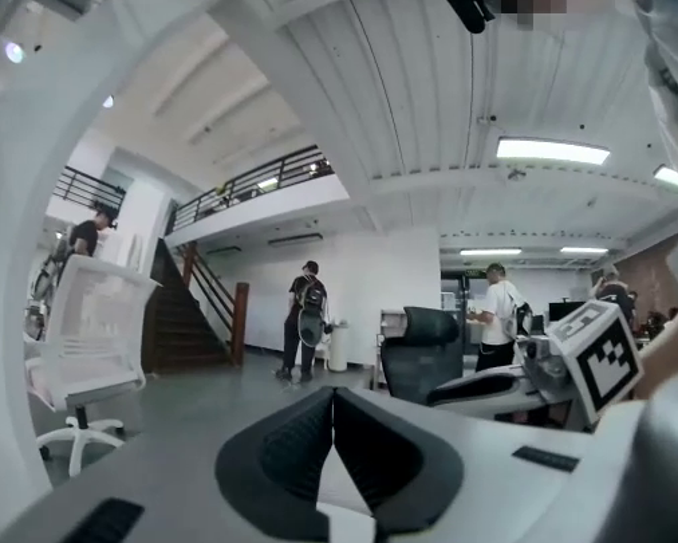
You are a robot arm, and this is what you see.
I need to know: is the stairs @ (184, 318) over 1 meter from the camera? Answer yes or no.
yes
I need to know: is point (432, 133) over 1 meter from the camera? Answer yes or no.
yes
I need to know: is point (208, 275) over 7 meters from the camera? Answer yes or no.
no
I need to know: is point (382, 137) over 1 meter from the camera? Answer yes or no.
yes
I need to know: is point (182, 274) over 5 meters from the camera? Answer yes or no.
no
